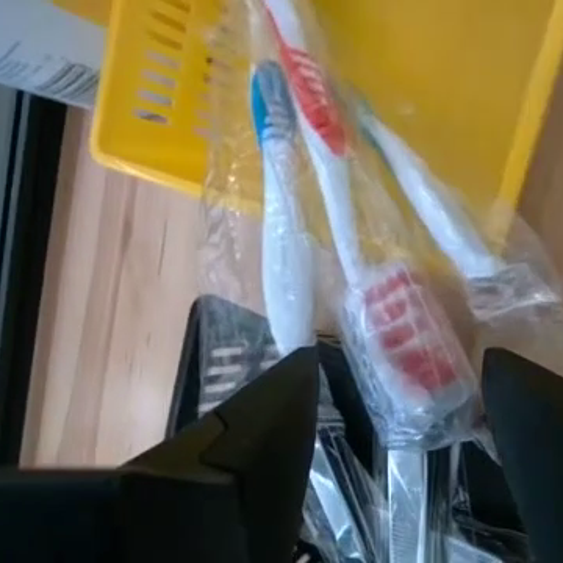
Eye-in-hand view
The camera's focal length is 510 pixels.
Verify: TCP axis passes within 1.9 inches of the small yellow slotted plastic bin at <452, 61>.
No.

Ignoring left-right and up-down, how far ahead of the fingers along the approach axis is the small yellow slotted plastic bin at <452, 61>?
Around 9.3 centimetres.

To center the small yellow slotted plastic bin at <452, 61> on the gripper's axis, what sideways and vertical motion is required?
Right by 2.2 centimetres; up by 6.9 centimetres.

